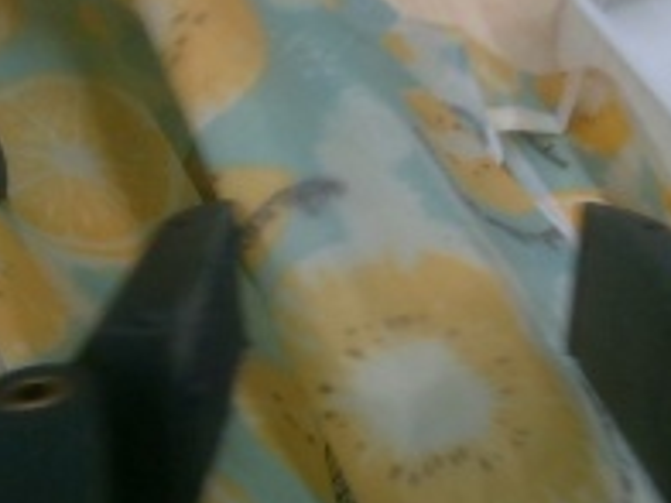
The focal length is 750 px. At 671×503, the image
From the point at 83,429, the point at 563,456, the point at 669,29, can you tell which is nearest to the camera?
the point at 83,429

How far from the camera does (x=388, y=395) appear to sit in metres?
0.10

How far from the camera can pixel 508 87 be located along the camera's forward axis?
253 mm

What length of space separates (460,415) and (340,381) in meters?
0.02

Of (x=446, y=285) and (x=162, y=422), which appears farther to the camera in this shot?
(x=446, y=285)

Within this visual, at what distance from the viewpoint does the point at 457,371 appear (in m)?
0.09

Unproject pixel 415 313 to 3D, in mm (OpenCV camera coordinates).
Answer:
(11, 8, 99)

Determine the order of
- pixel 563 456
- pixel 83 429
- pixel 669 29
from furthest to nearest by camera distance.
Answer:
1. pixel 669 29
2. pixel 563 456
3. pixel 83 429

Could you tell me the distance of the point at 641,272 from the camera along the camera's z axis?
0.08 m

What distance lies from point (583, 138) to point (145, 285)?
0.656 feet

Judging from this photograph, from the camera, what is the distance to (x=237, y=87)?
11.2 centimetres

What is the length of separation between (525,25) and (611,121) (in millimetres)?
58

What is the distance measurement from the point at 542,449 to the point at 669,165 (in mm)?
157

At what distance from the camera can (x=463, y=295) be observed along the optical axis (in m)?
0.09

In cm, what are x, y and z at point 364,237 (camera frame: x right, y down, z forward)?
(0.4, -0.2, 10.7)

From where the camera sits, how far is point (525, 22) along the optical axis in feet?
0.88

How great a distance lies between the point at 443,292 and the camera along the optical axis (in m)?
0.09

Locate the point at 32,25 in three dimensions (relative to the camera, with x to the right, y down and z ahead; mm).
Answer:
(-66, -49, 158)

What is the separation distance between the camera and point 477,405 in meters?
0.09

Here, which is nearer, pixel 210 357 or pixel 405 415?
pixel 210 357
